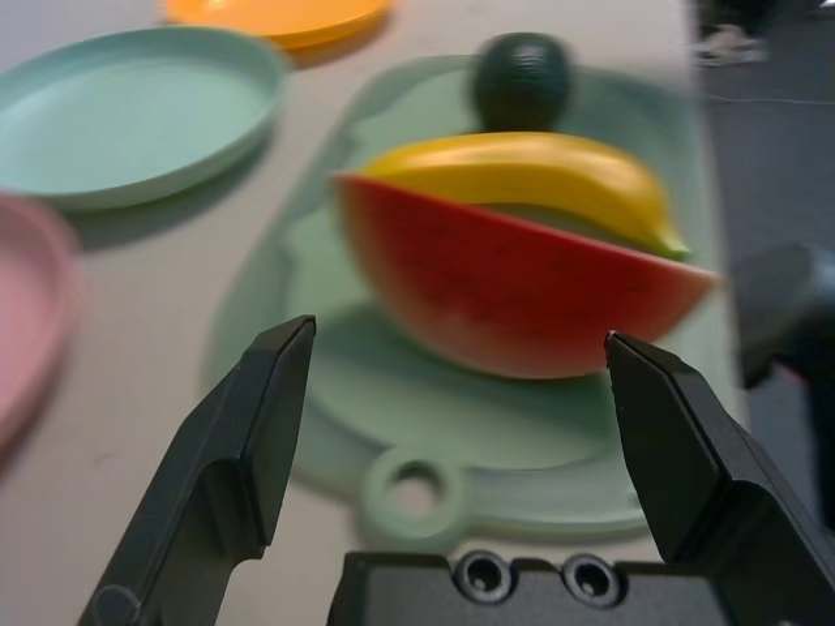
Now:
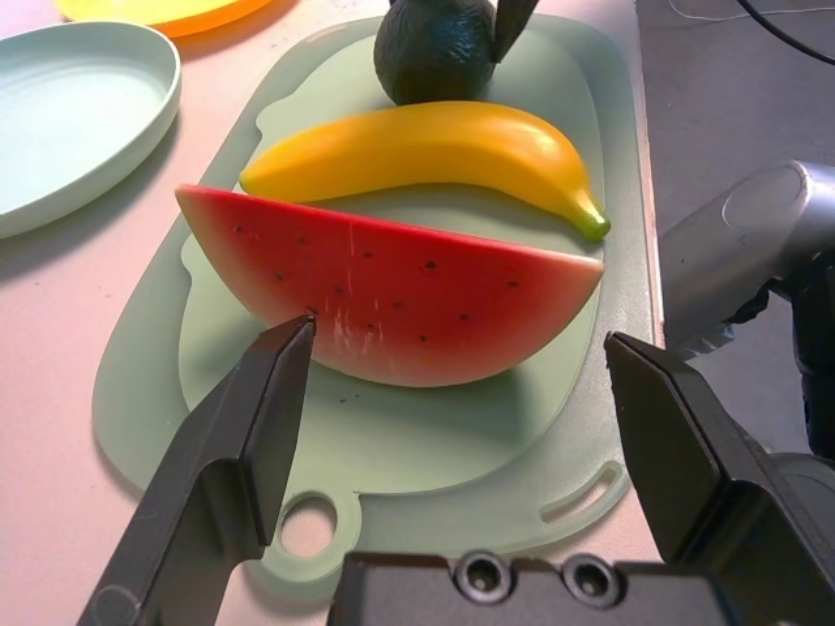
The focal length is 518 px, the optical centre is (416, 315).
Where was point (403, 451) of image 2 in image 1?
[502, 434]
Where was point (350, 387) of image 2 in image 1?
[449, 373]
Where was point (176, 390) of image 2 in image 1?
hidden
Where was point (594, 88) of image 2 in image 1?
[663, 138]
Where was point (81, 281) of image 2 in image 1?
[184, 255]
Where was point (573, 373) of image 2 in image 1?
hidden
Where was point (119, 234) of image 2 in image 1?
[220, 217]
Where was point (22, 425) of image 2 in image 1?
[131, 378]
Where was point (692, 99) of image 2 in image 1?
hidden
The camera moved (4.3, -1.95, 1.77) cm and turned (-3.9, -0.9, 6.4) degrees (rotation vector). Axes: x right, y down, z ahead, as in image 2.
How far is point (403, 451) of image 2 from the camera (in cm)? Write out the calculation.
In image 1: (502, 434)
Lens distortion: small
Without the rotation = (502, 434) rotated by (3.9, 0.9, -6.4) degrees = (520, 387)
Shift in x = 520 - 403 = 117 px
Pixels from centre = 520 - 416 = 104 px
Depth = (focal length * move right - pixels from centre * move ahead) / shift = (518 * 4.3 - 104 * 1.77) / 117 = (2227.4 - 184.08) / 117 = 2043.32 / 117 = 17.5 cm
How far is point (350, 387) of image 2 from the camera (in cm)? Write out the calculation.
In image 1: (449, 373)
Lens distortion: small
Without the rotation = (449, 373) rotated by (3.9, 0.9, -6.4) degrees = (461, 333)
Shift in x = 461 - 350 = 111 px
Pixels from centre = 461 - 416 = 45 px
Depth = (focal length * move right - pixels from centre * move ahead) / shift = (518 * 4.3 - 45 * 1.77) / 111 = (2227.4 - 79.65) / 111 = 2147.75 / 111 = 19.3 cm
